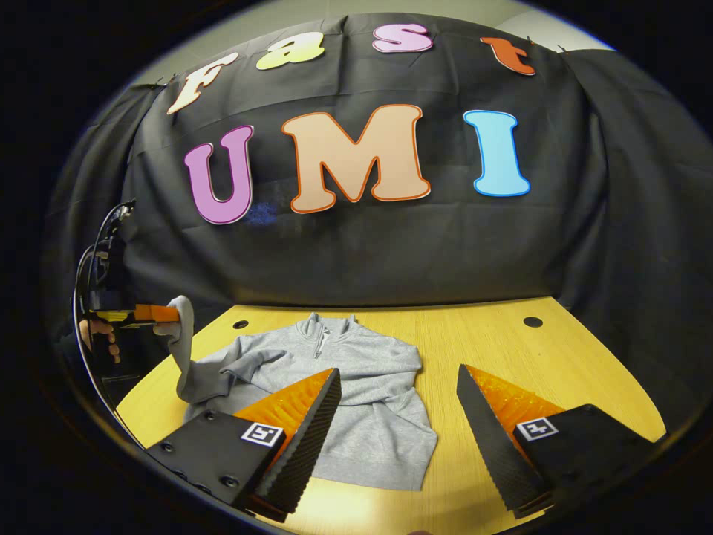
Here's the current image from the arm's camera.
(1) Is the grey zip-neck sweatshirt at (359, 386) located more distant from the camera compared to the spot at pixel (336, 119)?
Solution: No.
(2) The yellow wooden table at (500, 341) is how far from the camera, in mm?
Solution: I'd estimate 449 millimeters.
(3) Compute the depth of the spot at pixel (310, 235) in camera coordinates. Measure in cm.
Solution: It's about 66.9 centimeters away.
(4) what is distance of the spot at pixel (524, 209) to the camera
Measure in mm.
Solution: Depth: 545 millimeters.
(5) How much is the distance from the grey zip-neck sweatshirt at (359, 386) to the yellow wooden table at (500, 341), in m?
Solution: 0.340 meters
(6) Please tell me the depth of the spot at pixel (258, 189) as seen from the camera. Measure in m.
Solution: Roughly 0.617 meters from the viewpoint.
